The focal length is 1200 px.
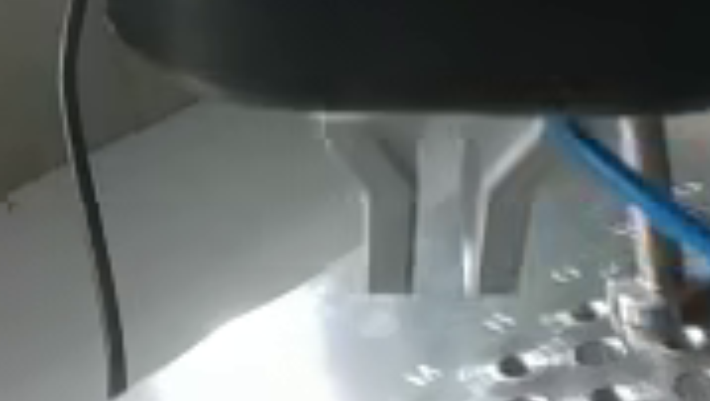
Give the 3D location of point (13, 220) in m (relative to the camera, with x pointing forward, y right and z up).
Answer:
(2.326, -0.658, -0.038)

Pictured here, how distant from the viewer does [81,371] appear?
5.545 feet

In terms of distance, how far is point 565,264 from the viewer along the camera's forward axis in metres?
0.24

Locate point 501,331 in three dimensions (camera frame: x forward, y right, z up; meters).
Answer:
(0.220, 0.027, -0.024)

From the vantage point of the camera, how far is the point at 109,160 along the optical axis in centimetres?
251.4

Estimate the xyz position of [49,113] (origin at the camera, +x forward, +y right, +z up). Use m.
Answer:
(2.520, -0.638, 0.182)

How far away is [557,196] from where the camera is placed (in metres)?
0.27

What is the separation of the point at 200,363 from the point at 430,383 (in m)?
0.05

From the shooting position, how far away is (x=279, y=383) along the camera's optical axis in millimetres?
221

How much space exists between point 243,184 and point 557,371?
6.629 feet

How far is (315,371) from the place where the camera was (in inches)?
8.74

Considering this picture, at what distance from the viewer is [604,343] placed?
210 millimetres

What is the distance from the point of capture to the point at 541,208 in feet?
0.86

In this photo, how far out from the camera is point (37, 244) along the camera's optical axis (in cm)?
218.1
